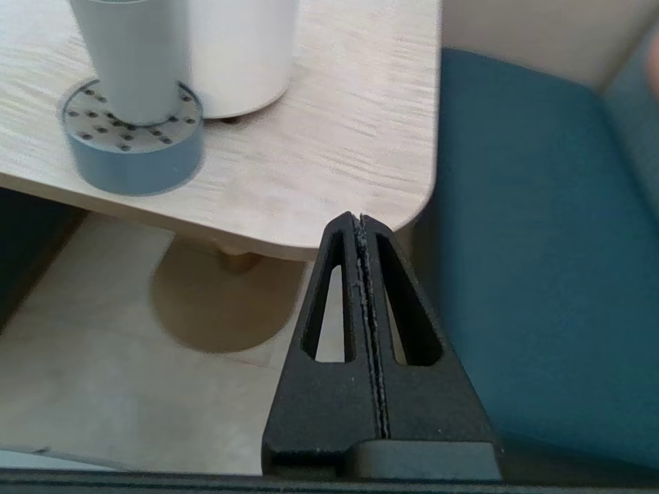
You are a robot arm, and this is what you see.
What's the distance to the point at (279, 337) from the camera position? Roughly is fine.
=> 106 cm.
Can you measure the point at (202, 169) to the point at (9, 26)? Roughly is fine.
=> 34 cm.
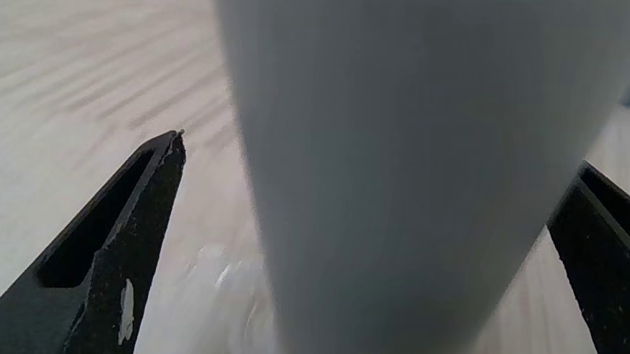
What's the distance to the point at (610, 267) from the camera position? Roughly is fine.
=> 9 cm.
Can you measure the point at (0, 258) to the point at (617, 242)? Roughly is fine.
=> 18 cm.
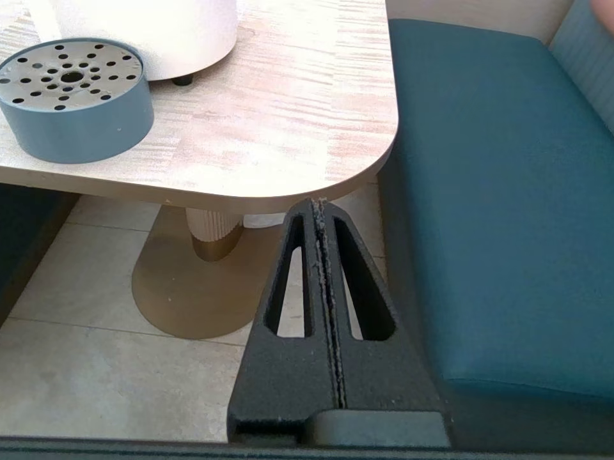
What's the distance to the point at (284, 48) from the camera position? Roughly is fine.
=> 47 cm.
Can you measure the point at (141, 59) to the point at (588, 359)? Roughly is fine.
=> 67 cm.
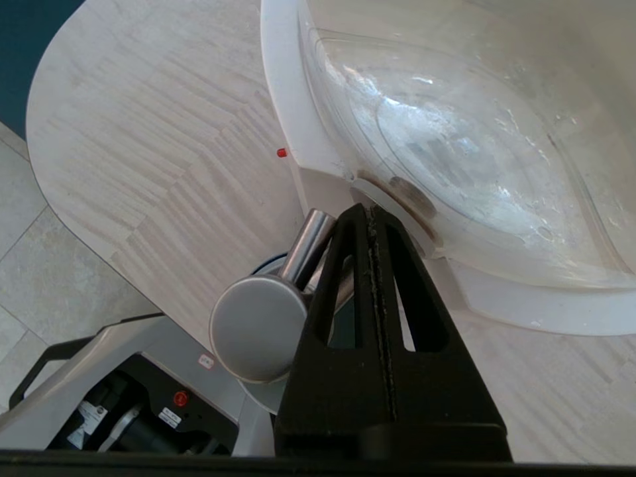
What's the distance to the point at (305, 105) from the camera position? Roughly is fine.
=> 15 cm.
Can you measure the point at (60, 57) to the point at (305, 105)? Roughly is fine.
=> 39 cm.
